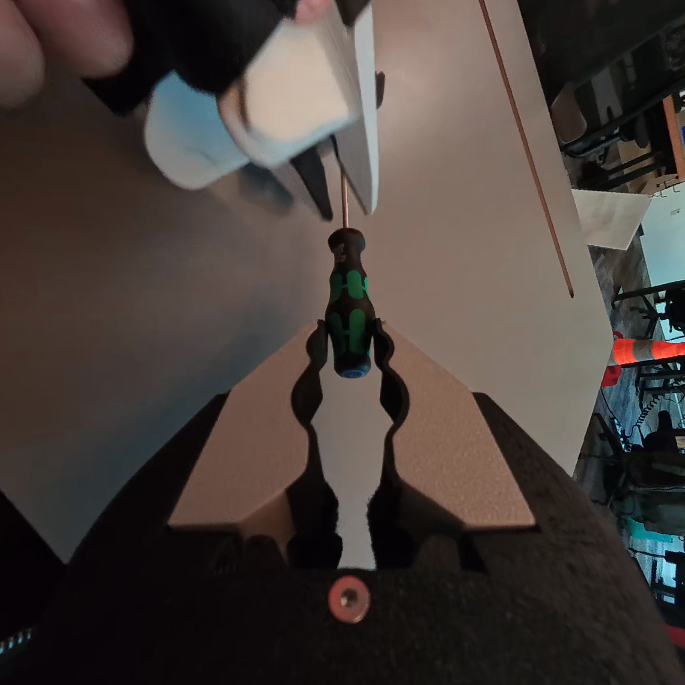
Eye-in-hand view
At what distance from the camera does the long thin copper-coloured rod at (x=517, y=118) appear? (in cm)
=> 47 centimetres
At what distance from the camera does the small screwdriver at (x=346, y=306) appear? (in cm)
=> 14 centimetres
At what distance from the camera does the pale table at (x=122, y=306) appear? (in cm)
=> 14 centimetres
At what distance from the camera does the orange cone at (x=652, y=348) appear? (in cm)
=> 129 centimetres
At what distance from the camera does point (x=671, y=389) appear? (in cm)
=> 341 centimetres
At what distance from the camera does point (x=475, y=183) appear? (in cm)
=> 35 centimetres
